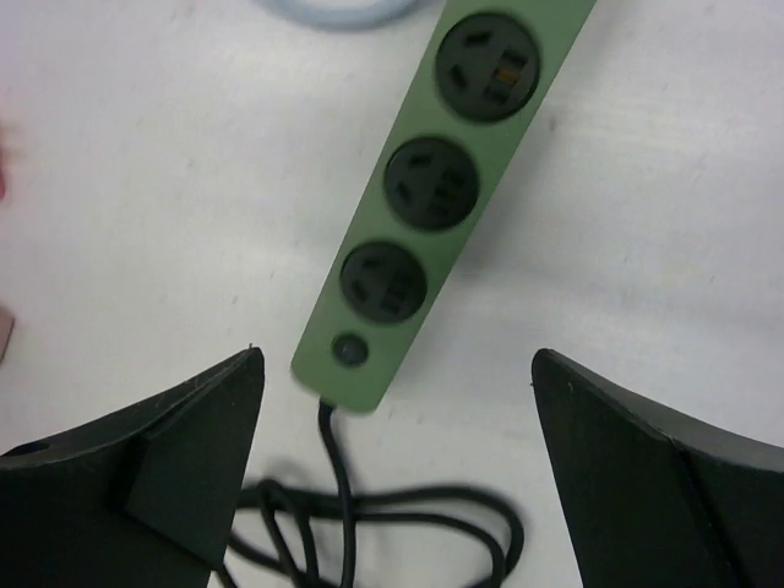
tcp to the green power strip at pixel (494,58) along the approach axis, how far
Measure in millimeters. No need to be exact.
Around 81 mm

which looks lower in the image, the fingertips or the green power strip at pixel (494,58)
The fingertips

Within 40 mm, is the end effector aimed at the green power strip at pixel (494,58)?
Nope

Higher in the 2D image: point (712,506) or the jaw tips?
The jaw tips

